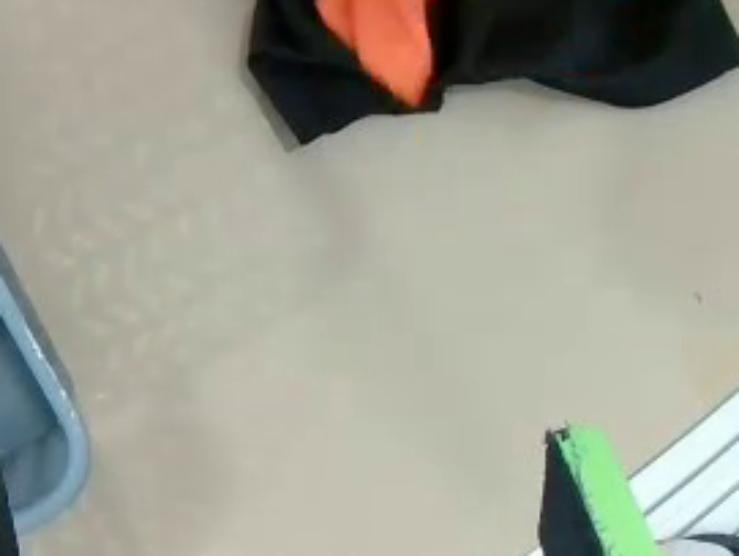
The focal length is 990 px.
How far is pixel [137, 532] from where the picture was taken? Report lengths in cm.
41.1 centimeters.
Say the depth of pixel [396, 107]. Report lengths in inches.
16.8 inches.
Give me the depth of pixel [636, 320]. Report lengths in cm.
46.6 centimeters.
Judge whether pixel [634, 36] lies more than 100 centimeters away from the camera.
No.
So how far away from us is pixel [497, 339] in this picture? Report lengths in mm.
449 millimeters.
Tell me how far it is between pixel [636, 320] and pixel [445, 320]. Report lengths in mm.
97 millimeters.
